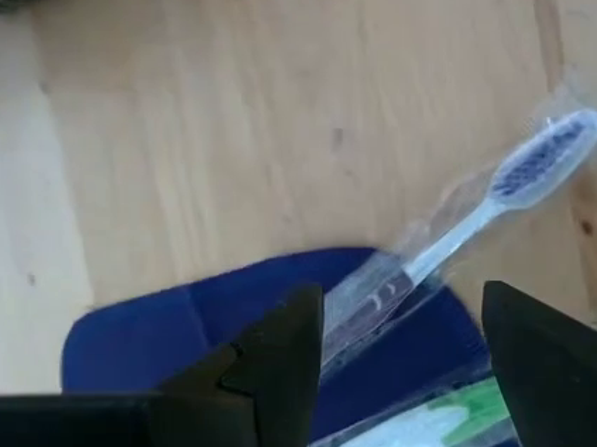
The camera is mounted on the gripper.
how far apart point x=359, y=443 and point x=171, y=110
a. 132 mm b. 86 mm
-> a
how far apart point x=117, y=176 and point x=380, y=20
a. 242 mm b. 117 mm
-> b
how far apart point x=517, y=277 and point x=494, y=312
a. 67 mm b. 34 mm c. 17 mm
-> b
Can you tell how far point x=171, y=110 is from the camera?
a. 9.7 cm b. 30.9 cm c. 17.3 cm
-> c
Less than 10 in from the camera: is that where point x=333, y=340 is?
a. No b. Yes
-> b
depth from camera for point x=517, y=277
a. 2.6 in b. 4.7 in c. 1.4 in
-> b
